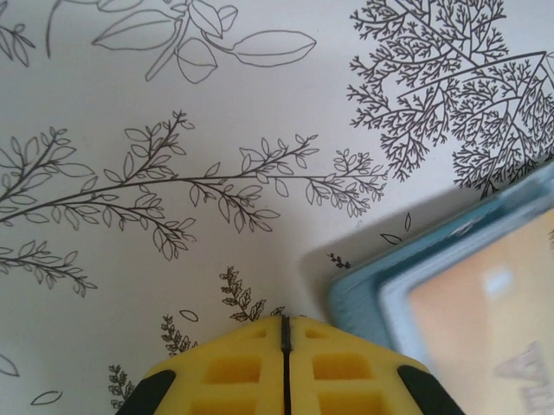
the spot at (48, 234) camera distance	7.6 centimeters
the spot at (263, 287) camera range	9.0 centimeters
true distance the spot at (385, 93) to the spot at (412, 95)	0.8 centimeters
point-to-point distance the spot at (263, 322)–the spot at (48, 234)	5.4 centimeters
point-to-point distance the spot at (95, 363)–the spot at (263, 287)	4.6 centimeters
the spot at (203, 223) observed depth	8.4 centimeters
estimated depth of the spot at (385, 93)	9.0 centimeters
